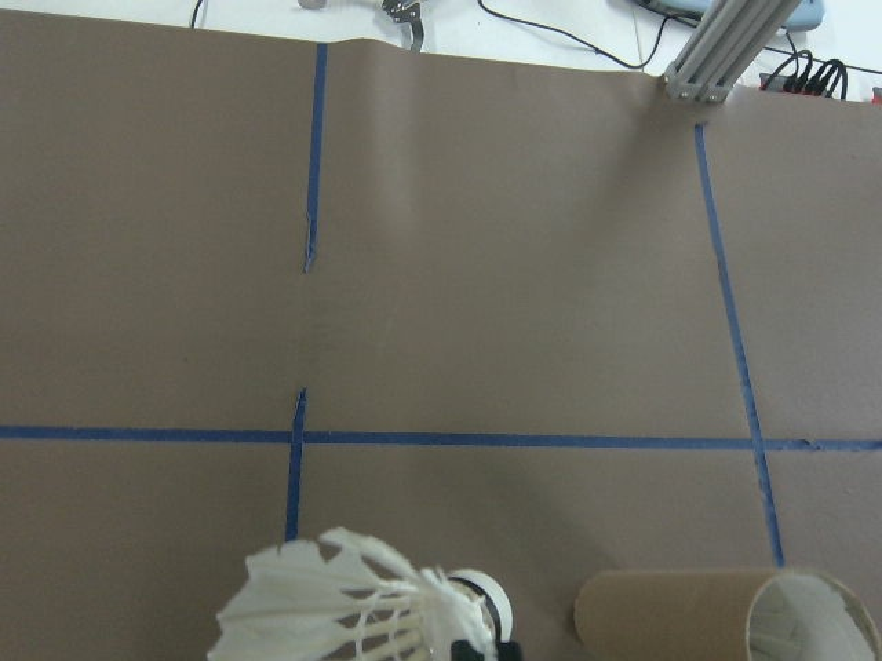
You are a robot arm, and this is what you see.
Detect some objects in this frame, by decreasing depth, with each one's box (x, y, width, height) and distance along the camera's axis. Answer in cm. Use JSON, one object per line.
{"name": "black cable", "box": [821, 59, 27, 42], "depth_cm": 78.5}
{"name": "brown cardboard tube", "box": [575, 570, 306, 91], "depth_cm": 42.1}

